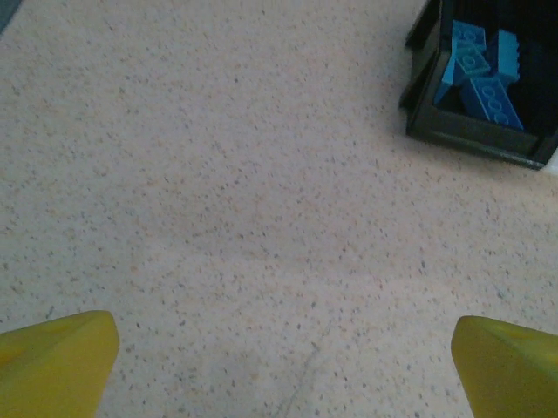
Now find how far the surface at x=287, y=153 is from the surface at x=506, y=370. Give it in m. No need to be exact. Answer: 0.24
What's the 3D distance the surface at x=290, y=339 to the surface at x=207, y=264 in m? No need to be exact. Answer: 0.08
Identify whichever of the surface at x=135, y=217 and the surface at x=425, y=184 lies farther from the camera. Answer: surface at x=425, y=184
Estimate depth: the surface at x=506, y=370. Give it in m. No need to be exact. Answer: 0.07
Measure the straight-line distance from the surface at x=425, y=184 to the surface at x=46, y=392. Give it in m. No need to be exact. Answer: 0.30
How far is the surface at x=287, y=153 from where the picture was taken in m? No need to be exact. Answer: 0.29
